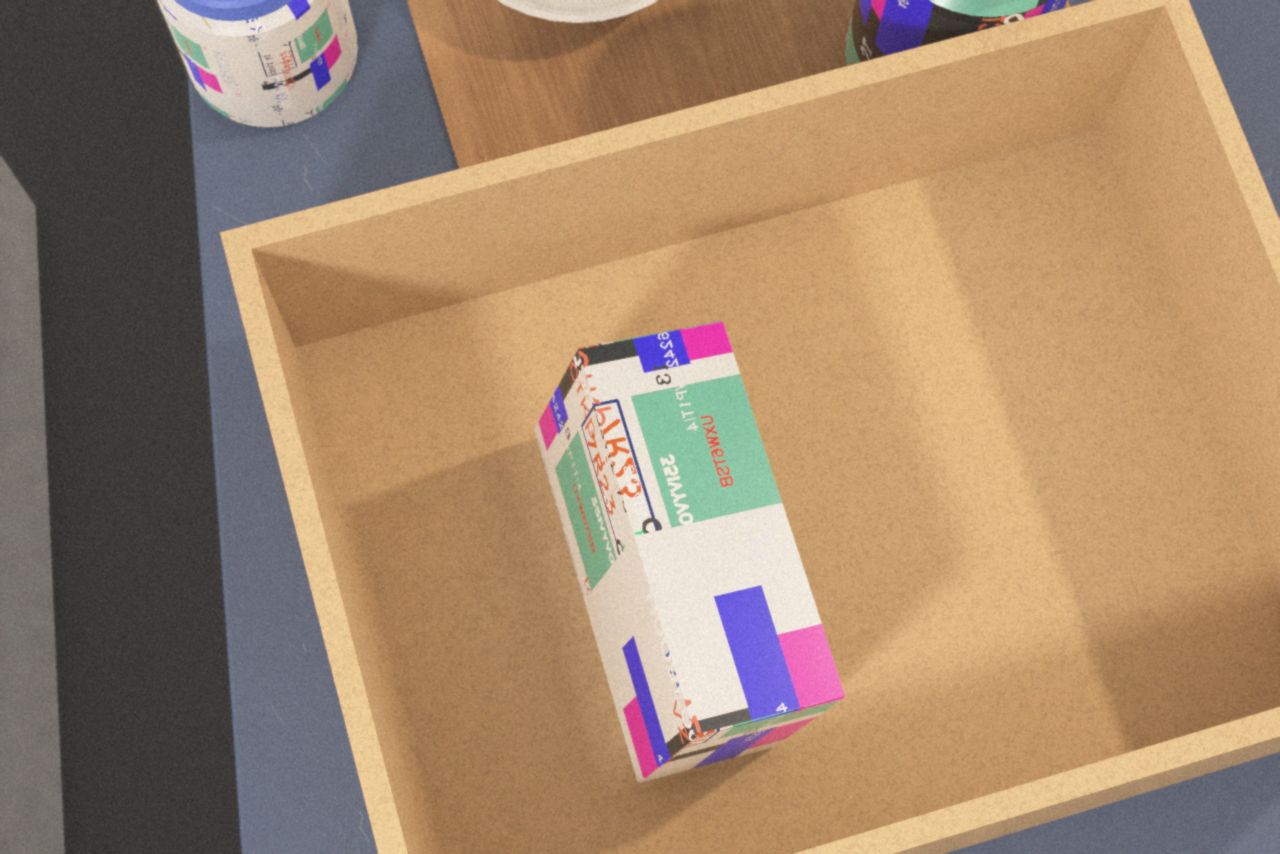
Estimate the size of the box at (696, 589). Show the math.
True size ≈ 17.6 cm
Edges: (623, 339), (745, 754)
Size in the image = √((745 − 623)² + (754 − 339)²) = 433 px
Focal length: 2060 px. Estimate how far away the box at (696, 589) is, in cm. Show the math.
Depth = focal length × true size / size in the image = 2060 × 17.6 / 433 = 83.7 cm
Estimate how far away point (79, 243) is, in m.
1.660
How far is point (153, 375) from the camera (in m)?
1.628
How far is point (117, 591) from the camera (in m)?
1.577
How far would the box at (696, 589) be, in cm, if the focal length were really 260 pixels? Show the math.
Depth = focal length × true size / size in the image = 260 × 17.6 / 433 = 10.6 cm
